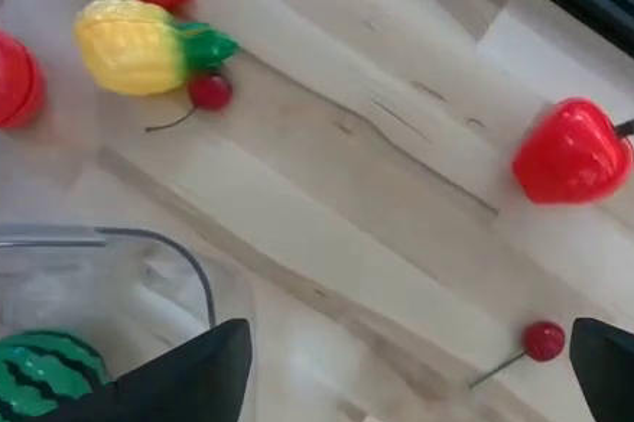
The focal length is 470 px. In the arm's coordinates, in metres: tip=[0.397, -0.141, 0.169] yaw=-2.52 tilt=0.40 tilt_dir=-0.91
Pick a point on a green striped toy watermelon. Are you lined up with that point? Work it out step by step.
Green striped toy watermelon: at (41, 367)
Spot straight below the gripper: (404, 299)
Gap right in the image ≈ -0.178 m
Gap up in the image ≈ -0.031 m
Image right, in the arm's axes = (cos(yaw), sin(yaw)) = (cos(-2.52), sin(-2.52)) = (-0.813, -0.582)
Image up, in the arm's axes = (-sin(yaw), cos(yaw)) = (0.582, -0.813)
Move = gap right × image right + gap up × image up = -0.178 × (-0.813, -0.582) + (-0.031) × (0.582, -0.813) = (0.127, 0.129) m
Target = tip + move = (0.397, -0.141) + (0.127, 0.129) = (0.524, -0.012) m
Distance to move = √(0.127² + 0.129²) = 0.181 m
Lined up (within 0.02 m)? 0.181 ≥ 0.02, so no
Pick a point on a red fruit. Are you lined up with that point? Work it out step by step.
Red fruit: at (576, 156)
Spot straight below the gripper: (404, 299)
Gap right in the image ≈ 0.088 m
Gap up in the image ≈ 0.075 m
Image right, in the arm's axes = (cos(yaw), sin(yaw)) = (cos(-2.52), sin(-2.52)) = (-0.813, -0.582)
Image up, in the arm's axes = (-sin(yaw), cos(yaw)) = (0.582, -0.813)
Move = gap right × image right + gap up × image up = 0.088 × (-0.813, -0.582) + 0.075 × (0.582, -0.813) = (-0.028, -0.112) m
Target = tip + move = (0.397, -0.141) + (-0.028, -0.112) = (0.369, -0.253) m
Distance to move = √((-0.028)² + (-0.112)²) = 0.115 m
Lined up (within 0.02 m)? 0.115 ≥ 0.02, so no
